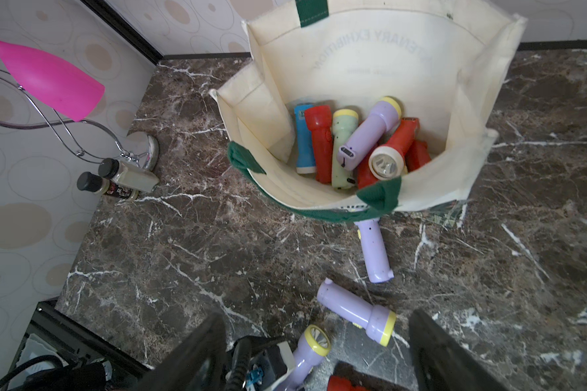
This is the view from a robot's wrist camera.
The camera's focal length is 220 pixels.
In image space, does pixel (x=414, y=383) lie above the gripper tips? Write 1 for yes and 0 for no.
0.
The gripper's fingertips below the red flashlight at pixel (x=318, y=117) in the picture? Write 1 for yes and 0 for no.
1.
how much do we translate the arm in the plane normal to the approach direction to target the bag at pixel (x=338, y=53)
Just 3cm to the right and 12cm up.
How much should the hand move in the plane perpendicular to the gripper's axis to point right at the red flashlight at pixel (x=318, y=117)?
0cm to the right and 3cm up, roughly.
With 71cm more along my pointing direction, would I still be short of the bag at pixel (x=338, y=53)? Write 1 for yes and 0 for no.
0
